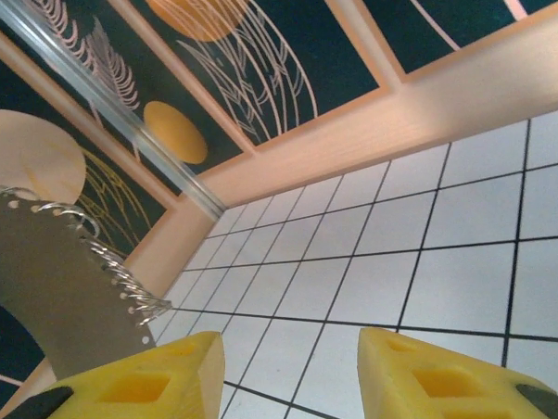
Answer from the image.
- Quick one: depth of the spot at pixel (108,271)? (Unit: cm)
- 20.6 centimetres.
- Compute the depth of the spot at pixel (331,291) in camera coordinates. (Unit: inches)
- 18.6 inches.
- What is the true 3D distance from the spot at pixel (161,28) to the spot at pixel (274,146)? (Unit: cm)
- 29.3 centimetres.
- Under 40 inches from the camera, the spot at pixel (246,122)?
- Yes.
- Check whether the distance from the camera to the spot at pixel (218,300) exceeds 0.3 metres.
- Yes.
